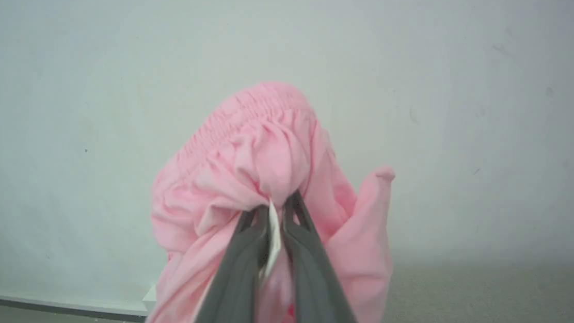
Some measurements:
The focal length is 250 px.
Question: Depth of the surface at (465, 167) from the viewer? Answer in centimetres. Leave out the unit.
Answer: 43.7

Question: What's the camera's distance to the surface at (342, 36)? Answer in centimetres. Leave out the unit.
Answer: 38.2

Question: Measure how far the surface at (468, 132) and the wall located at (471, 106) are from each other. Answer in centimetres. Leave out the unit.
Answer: 4.5

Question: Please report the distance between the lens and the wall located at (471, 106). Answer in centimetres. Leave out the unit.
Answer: 39.1

